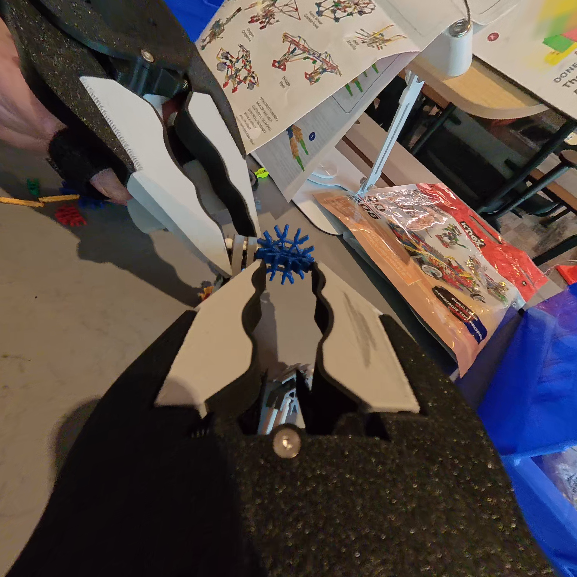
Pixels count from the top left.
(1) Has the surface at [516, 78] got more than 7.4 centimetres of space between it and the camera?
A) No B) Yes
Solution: B
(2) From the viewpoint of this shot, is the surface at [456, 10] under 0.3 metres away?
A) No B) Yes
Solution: B
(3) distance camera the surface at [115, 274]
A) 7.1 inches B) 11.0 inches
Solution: A
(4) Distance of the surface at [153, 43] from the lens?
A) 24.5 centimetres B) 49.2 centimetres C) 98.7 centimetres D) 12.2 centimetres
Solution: D
